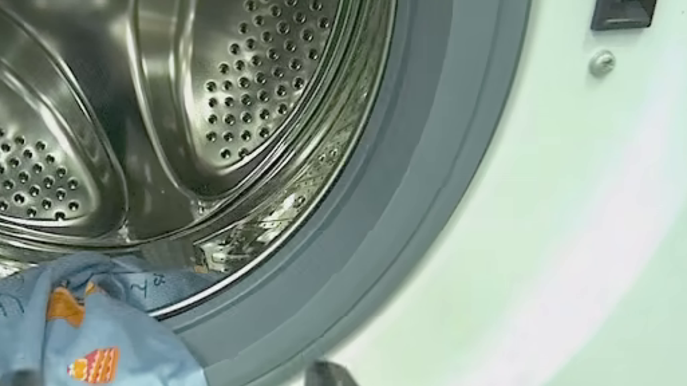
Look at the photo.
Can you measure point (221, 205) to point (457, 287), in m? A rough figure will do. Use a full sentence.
The distance separating point (221, 205) and point (457, 287) is roughly 0.34 meters.

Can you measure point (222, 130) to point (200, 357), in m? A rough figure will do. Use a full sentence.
The distance separating point (222, 130) and point (200, 357) is roughly 0.32 meters.

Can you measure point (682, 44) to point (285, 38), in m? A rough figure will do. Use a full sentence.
The distance separating point (682, 44) and point (285, 38) is roughly 0.34 meters.

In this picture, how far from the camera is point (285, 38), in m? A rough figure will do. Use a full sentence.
Point (285, 38) has a depth from the camera of 0.55 meters.

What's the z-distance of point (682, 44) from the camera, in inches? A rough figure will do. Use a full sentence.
From where the picture was taken, point (682, 44) is about 10 inches away.

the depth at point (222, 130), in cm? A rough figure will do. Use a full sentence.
The depth of point (222, 130) is 56 centimeters.

